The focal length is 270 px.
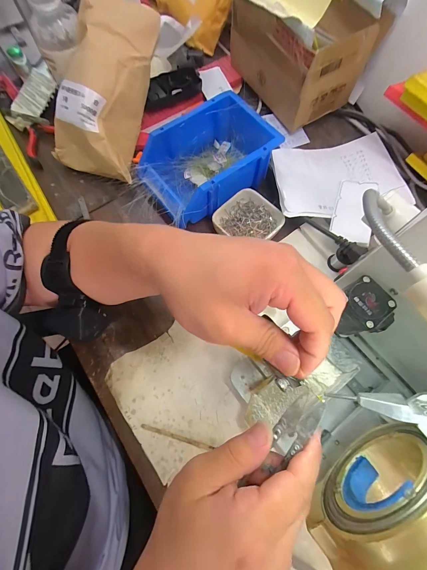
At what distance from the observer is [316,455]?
17.4 cm

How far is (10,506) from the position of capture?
21.6 cm

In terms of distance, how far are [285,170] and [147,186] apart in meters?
0.23

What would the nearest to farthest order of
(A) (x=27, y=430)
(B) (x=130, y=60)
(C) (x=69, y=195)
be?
(A) (x=27, y=430) < (B) (x=130, y=60) < (C) (x=69, y=195)

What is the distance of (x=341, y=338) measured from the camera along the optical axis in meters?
0.30

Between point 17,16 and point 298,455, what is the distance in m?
0.74

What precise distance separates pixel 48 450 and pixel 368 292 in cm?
34.4

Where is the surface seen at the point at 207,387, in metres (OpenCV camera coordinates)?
(-0.008, 0.127, 0.330)

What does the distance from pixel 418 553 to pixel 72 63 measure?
0.58 metres

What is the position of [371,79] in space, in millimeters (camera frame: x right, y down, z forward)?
(257, -334, 431)

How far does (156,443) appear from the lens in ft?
1.02

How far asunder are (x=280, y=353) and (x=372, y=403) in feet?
0.22

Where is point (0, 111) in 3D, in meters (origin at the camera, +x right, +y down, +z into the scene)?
(-0.381, -0.309, 0.474)

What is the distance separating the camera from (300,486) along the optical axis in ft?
0.53

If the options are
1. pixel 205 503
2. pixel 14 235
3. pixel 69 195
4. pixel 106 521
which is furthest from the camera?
pixel 69 195

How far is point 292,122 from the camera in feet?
1.42

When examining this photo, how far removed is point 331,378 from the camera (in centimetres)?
29.8

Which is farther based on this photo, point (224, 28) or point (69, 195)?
point (224, 28)

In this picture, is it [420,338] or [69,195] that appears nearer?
[420,338]

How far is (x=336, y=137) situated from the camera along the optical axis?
0.45 m

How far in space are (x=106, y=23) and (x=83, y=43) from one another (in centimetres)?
3.7

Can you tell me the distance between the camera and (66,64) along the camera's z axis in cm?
37.6
